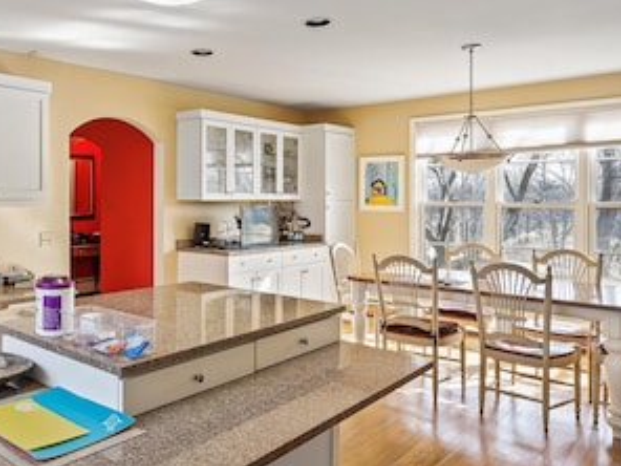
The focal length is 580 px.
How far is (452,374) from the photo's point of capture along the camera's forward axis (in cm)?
489

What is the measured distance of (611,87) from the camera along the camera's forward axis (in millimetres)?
5611

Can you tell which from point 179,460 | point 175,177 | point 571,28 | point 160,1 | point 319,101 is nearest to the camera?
point 179,460

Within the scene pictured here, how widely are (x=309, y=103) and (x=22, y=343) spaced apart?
5.24 m

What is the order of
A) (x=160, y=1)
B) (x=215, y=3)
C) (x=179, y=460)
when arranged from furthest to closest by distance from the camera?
(x=215, y=3) > (x=160, y=1) > (x=179, y=460)

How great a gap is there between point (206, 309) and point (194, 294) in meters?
0.39

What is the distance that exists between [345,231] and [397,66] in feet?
7.62

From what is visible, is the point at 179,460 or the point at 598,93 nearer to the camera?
the point at 179,460

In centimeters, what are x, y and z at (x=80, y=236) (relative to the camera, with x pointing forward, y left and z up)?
(679, 285, -4)

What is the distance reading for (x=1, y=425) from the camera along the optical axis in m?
1.44

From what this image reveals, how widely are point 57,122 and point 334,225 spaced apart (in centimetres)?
336

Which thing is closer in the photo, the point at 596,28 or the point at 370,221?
the point at 596,28

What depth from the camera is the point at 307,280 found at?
20.5 feet

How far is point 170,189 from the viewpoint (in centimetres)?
524

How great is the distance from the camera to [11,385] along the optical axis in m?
1.74

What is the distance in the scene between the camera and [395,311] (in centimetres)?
458

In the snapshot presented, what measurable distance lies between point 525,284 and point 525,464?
1.05 m

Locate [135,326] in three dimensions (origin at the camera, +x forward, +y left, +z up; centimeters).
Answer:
(206, 64, -34)

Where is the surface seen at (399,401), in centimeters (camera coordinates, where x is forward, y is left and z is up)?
(425, -55, -114)

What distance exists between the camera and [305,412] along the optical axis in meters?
1.78

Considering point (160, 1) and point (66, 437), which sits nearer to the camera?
point (66, 437)

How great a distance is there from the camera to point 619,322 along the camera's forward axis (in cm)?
382

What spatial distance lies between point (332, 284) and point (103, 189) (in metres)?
2.71
